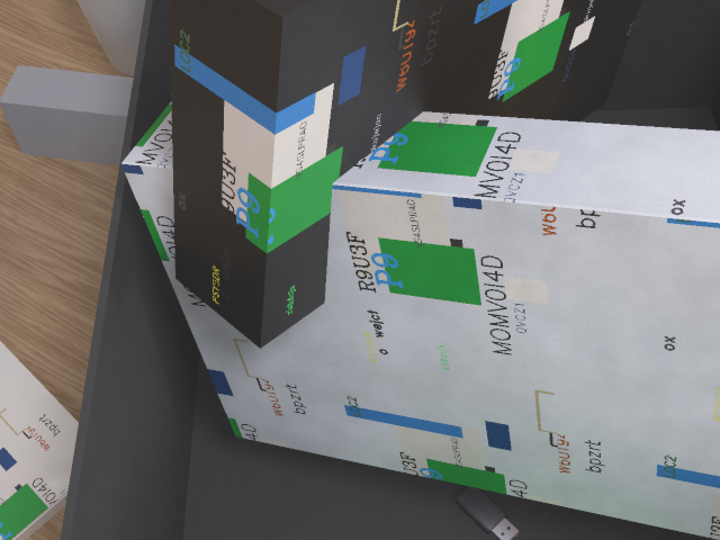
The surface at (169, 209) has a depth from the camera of 46.6 cm.
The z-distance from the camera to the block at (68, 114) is 75.3 cm.
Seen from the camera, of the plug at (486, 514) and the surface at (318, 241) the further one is the plug at (486, 514).
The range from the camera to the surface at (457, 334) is 45.6 cm.
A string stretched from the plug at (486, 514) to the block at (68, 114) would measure 42.1 cm.
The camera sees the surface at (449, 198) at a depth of 39.9 cm.
